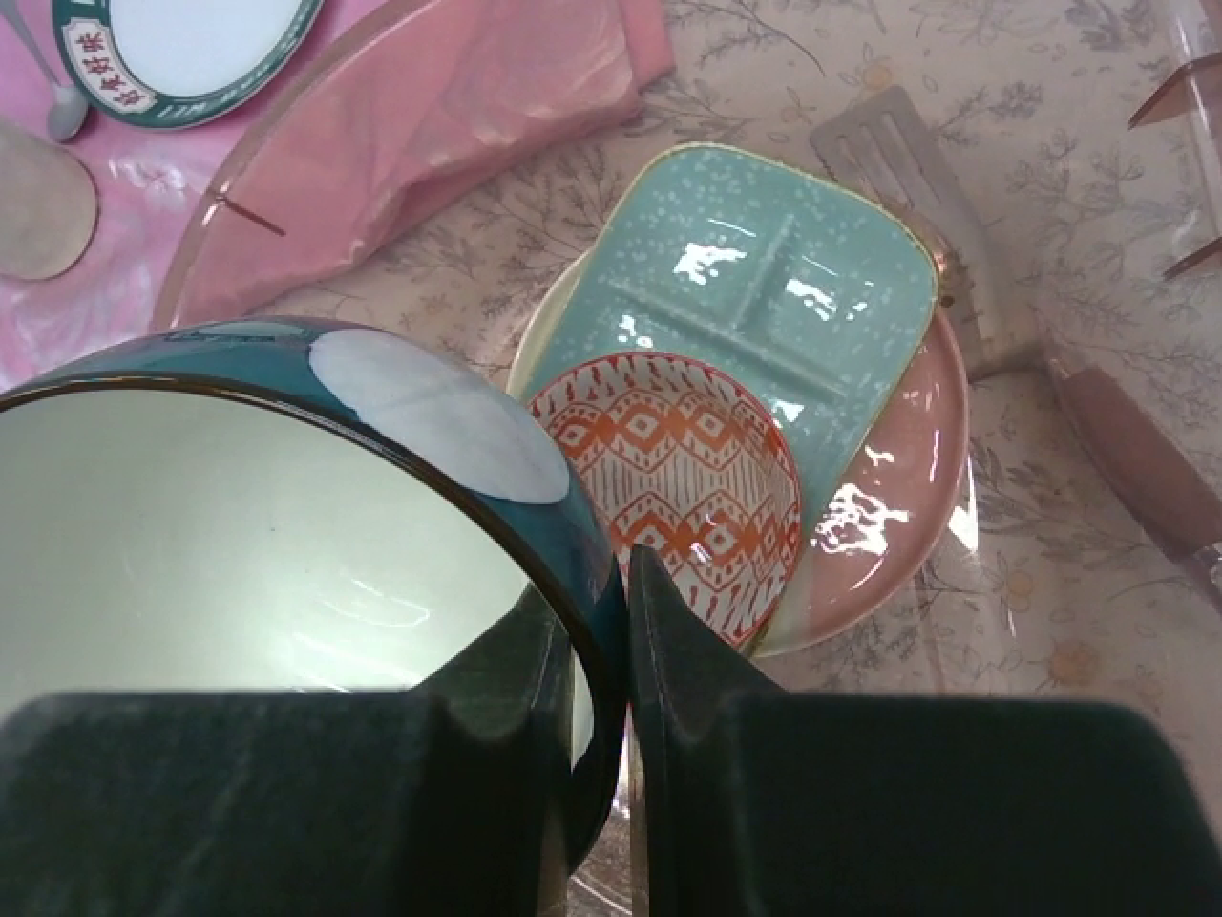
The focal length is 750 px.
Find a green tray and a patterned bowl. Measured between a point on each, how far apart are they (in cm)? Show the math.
Green tray: at (764, 287), depth ≈ 31.1 cm
Patterned bowl: at (669, 478), depth ≈ 31.6 cm
Offset across the image ≈ 8.9 cm
Depth offset = 31.6 − 31.1 = 0.5 cm
Distance = √(offset across the image² + depth offset²) = √(8.9² + 0.5²) = 8.9 cm
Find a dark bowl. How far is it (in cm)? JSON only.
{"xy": [287, 516], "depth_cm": 15.4}
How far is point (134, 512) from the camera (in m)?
0.138
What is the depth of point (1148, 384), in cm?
31.0
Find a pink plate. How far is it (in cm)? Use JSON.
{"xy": [898, 497], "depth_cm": 32.4}
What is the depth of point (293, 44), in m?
0.408
